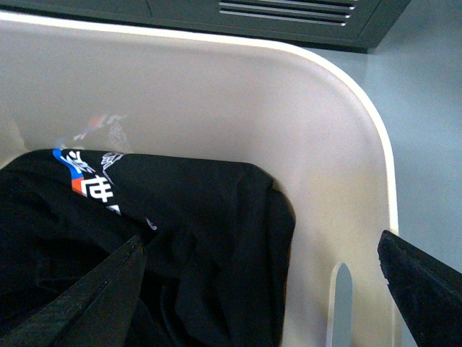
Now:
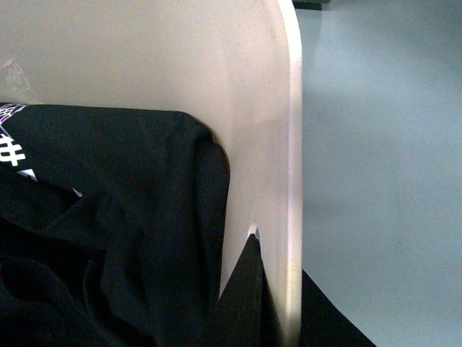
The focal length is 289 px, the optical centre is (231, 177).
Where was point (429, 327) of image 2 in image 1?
out of view
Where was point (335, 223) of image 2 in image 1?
hidden
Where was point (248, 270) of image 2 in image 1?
on the gripper
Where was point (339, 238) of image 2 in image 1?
hidden
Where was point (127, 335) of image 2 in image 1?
out of view
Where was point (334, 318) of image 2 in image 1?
on the gripper
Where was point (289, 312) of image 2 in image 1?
on the gripper
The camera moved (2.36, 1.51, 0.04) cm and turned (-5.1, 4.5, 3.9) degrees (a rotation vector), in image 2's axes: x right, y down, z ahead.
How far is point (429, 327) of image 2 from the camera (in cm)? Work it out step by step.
In image 1: out of view, so can't triangulate
Depth by eye ≈ 32.6 cm
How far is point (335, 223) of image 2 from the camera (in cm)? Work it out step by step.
In image 1: hidden, so can't triangulate
Depth by eye ≈ 34.0 cm
